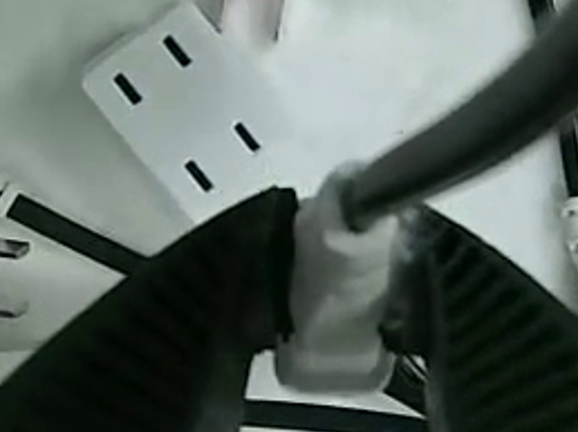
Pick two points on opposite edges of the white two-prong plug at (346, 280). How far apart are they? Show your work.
Physical size ≈ 1.2 cm
Opposite edges: (295, 274), (392, 286)
Size in pixels = √((392 - 295)² + (286 - 274)²) = 98 px
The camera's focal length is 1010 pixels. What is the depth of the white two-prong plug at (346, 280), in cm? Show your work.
Depth = focal length × physical size / size in pixels = 1010 × 1.2 / 98 = 12.4 cm
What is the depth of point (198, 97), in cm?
19.6
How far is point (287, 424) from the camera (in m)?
0.206
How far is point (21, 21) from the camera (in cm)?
21.4
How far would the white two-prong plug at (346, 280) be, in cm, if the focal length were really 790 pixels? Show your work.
Depth = focal length × physical size / size in pixels = 790 × 1.2 / 98 = 9.7 cm
